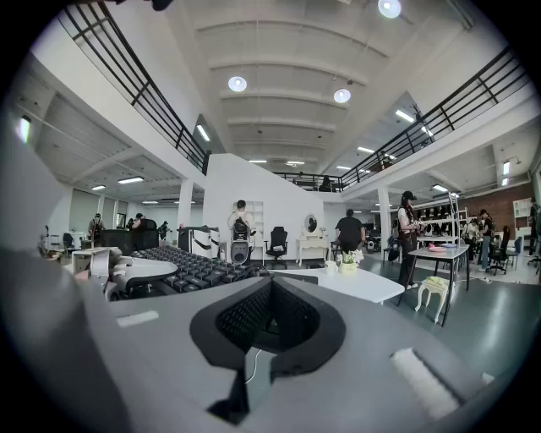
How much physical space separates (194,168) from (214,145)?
136.53 inches

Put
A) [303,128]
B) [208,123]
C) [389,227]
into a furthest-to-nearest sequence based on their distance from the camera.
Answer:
[303,128] > [208,123] > [389,227]

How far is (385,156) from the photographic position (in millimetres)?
3559

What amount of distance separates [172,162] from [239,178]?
199.1 centimetres

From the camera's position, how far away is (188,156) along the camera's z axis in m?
3.302

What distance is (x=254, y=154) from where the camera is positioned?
7512 millimetres

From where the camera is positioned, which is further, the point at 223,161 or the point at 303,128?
the point at 303,128

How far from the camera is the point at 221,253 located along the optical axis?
3127mm

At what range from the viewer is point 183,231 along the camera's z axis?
2.354m

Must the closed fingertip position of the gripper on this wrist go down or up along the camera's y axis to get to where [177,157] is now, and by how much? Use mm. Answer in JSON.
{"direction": "up", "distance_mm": 1355}

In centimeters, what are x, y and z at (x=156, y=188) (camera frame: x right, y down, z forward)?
(-447.5, -103.0, 388.6)

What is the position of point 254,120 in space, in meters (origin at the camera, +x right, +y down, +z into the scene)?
(-0.853, -4.391, 5.117)

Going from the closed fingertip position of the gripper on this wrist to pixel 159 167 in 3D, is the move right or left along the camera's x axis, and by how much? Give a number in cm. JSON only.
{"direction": "left", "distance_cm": 283.9}

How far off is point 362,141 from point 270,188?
17.305ft

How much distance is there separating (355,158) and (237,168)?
6.605 meters

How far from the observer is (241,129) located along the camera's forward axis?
18.424ft

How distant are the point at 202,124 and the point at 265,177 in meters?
3.978

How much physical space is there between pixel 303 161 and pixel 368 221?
17.426 feet

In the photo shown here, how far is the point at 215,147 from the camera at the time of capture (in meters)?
5.851

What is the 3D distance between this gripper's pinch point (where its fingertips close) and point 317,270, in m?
1.032

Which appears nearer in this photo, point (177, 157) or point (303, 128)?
point (177, 157)

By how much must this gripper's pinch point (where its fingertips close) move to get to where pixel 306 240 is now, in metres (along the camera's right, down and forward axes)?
(0.956, 0.668, 3.337)

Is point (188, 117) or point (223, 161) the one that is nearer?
point (188, 117)

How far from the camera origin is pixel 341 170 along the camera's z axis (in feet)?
25.029

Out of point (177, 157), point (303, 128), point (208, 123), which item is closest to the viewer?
point (177, 157)

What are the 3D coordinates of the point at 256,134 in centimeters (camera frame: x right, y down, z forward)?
(-82.4, -417.3, 599.6)

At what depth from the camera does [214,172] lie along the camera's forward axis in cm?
387.9
